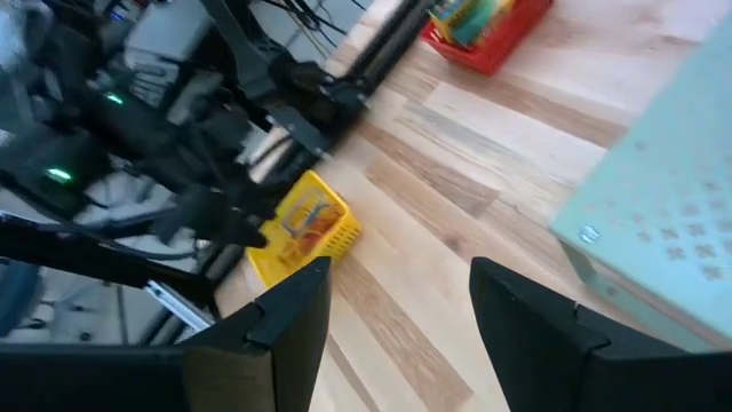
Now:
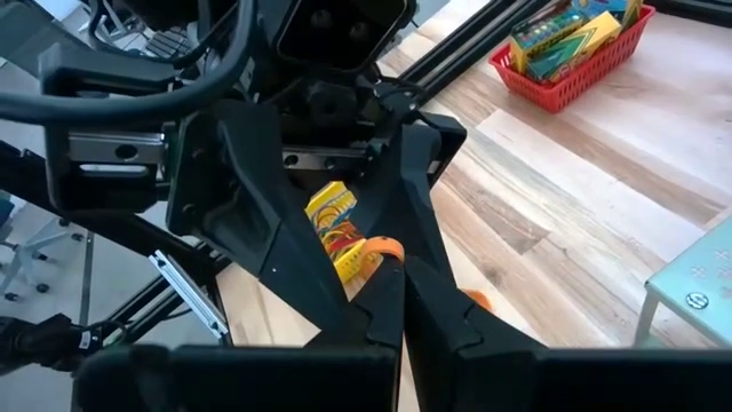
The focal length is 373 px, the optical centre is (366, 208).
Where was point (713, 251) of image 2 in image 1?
[600, 184]
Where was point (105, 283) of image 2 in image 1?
[139, 320]
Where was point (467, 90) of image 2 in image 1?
[410, 70]
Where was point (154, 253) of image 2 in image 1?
[149, 284]
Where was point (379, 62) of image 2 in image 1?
[329, 59]
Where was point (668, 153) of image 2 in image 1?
[598, 92]
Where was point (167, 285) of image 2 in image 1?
[171, 311]
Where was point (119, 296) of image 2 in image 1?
hidden
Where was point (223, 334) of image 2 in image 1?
hidden
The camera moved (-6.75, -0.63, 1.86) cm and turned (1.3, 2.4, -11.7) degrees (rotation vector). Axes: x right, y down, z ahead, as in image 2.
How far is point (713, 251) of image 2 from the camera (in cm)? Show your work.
In image 1: (600, 184)
Lens distortion: small
Corrected for the turn = (600, 184) rotated by (-1.3, -2.4, 11.7) degrees = (578, 238)
Disparity in x = 578 - 713 = -135 px
Pixels from centre = 578 - 366 = 212 px
Depth = (focal length × move right - pixels from centre × move ahead) / disparity = (373 × (-6.75) - 212 × 1.86) / (-135) = (-2517.75 - 394.32) / (-135) = -2912.07 / (-135) = 21.6 cm
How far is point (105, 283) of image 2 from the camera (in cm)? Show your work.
In image 1: (139, 320)
Lens distortion: small
Corrected for the turn = (139, 320) rotated by (-1.3, -2.4, 11.7) degrees = (96, 281)
Disparity in x = 96 - 105 = -9 px, too small to triangulate
Depth ≈ 234.5 cm
